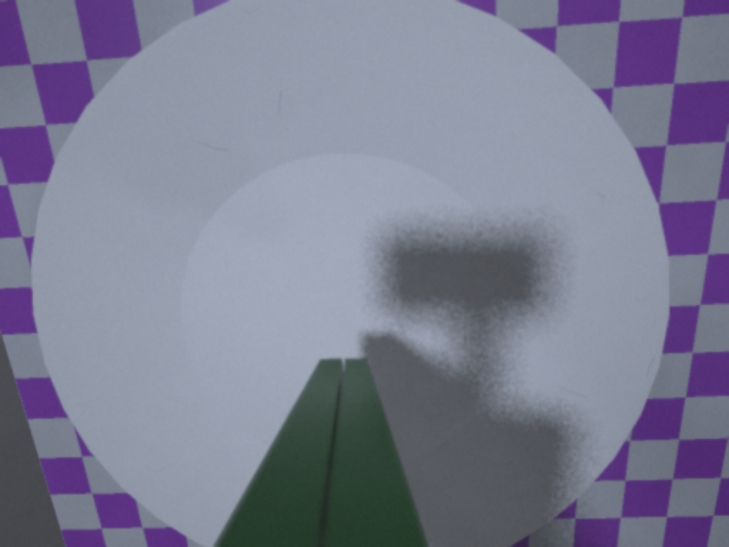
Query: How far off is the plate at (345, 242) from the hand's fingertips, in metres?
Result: 0.062 metres
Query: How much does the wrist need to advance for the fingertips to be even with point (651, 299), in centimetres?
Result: 4.0 centimetres
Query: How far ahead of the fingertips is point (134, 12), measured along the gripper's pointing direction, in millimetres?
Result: 67 millimetres
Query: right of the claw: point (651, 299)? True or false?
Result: true
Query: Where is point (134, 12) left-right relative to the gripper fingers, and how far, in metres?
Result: 0.076 metres to the left
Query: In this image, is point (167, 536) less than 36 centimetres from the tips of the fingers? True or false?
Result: true
